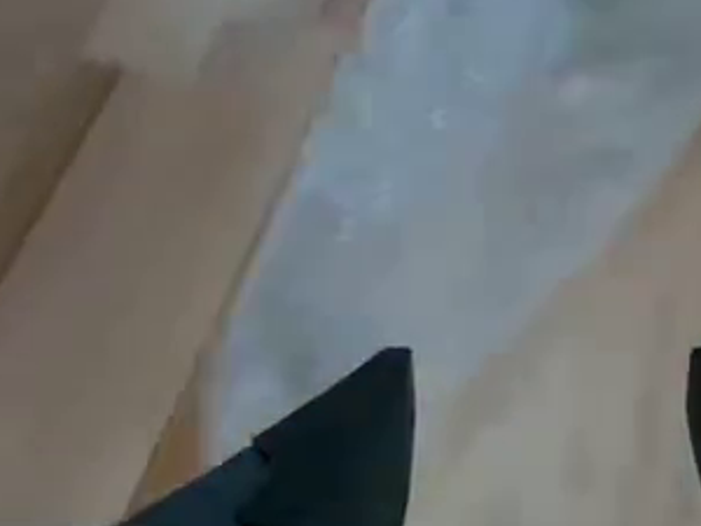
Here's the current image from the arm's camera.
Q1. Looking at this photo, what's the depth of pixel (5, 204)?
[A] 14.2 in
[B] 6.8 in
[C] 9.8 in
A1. C

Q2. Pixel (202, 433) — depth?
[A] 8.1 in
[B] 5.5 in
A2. A

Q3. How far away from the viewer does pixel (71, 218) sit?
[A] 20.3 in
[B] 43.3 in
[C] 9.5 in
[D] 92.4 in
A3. C

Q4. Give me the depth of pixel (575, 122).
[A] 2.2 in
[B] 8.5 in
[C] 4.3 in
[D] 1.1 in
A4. B

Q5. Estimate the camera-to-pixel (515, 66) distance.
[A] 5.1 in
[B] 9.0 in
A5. B

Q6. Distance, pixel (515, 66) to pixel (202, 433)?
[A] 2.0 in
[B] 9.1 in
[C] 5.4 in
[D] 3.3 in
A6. C

